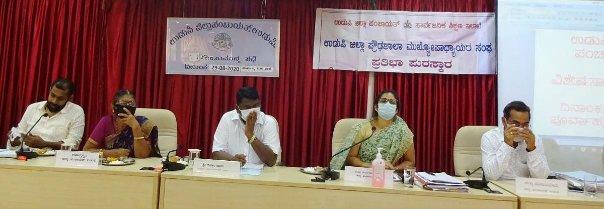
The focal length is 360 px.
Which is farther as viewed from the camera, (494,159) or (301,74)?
(301,74)

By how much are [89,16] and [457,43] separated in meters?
3.51

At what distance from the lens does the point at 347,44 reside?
128 inches

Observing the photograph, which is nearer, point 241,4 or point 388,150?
point 388,150

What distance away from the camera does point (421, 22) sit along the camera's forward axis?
3.22m

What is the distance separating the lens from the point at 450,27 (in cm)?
321

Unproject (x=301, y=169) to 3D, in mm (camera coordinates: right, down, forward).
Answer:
(-4, 362, 1992)

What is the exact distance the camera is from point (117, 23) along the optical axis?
3477mm

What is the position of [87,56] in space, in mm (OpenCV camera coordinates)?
(-2099, -475, 3482)

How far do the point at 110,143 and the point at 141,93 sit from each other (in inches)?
46.6

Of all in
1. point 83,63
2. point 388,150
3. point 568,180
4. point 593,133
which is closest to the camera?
point 568,180

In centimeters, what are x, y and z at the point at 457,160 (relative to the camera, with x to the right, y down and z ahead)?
(110, 40, 253)

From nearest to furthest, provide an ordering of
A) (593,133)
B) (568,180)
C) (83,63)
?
(568,180) → (593,133) → (83,63)

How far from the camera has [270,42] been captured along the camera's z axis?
3.32 m

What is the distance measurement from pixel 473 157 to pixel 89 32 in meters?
3.59

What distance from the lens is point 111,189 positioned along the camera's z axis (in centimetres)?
164

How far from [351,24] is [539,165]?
74.6 inches

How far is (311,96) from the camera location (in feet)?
10.9

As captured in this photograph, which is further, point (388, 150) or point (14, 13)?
point (14, 13)

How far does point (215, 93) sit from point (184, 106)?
1.07 feet

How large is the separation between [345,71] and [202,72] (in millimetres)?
1352

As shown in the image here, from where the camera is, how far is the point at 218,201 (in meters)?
1.61

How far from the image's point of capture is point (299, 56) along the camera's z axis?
335cm
